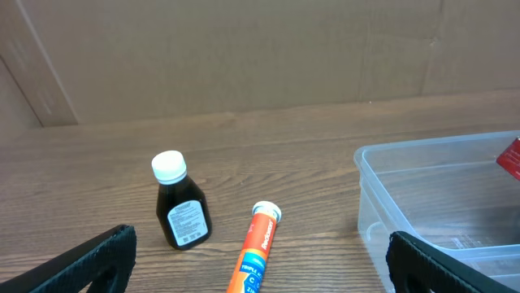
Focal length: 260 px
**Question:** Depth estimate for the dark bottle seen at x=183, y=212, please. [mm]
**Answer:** Approximately 269 mm.

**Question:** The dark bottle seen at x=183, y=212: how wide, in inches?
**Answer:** I'd estimate 1.9 in.

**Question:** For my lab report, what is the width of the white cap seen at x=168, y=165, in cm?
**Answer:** Looks like 3.0 cm.

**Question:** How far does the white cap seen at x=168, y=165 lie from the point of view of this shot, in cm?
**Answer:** About 25.1 cm from the camera.

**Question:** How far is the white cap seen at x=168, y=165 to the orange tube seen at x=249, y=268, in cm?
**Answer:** Roughly 12.1 cm.

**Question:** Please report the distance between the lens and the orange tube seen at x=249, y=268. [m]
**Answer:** Somewhere near 0.238 m.

